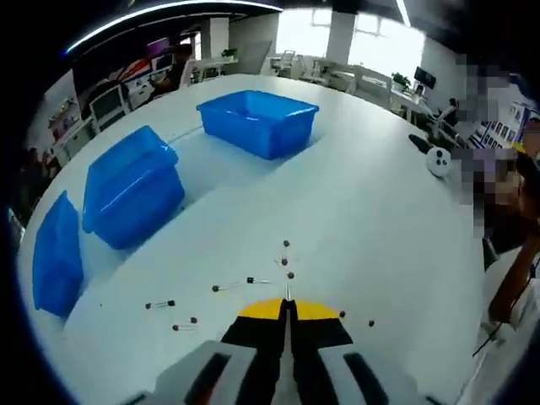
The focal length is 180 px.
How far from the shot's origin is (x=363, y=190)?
20.6 centimetres

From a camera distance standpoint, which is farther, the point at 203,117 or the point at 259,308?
the point at 203,117

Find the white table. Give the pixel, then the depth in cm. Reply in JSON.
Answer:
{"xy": [380, 219], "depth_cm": 17.9}

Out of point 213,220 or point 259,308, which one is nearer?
point 259,308

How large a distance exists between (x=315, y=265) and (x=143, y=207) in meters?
0.17

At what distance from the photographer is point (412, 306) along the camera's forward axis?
0.12 metres

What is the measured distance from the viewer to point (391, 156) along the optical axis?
0.895 feet

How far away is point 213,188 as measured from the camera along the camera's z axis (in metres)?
0.19

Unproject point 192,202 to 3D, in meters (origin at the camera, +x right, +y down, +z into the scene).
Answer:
(-0.098, -0.017, 0.175)

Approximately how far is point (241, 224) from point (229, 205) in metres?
0.03

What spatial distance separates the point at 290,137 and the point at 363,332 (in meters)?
0.23

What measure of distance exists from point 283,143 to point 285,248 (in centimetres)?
13.6

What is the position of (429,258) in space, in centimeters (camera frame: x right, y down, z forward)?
(17.0, 4.7, 15.2)

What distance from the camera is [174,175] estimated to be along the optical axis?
0.14 m

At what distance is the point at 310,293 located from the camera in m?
0.13

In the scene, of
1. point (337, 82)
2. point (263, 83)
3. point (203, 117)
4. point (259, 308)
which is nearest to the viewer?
point (259, 308)

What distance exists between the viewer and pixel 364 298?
12.8cm

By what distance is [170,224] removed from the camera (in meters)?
0.16
